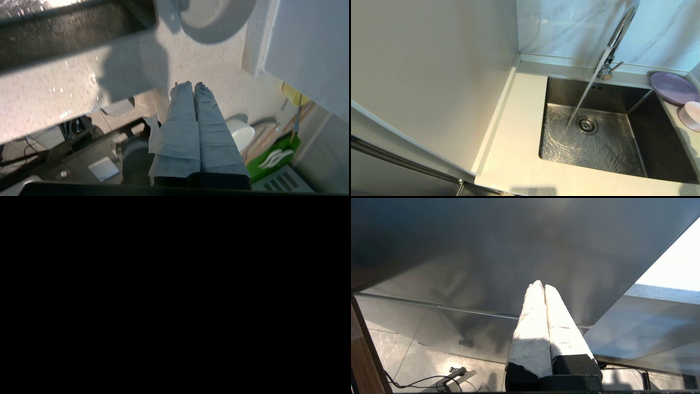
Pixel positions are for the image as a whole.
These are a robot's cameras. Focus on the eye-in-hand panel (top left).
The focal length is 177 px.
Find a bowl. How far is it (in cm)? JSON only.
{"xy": [215, 18], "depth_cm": 28.7}
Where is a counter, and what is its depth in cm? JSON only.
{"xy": [213, 70], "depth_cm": 34.4}
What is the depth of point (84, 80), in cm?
25.5
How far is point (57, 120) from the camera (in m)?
0.271
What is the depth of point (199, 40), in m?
0.274
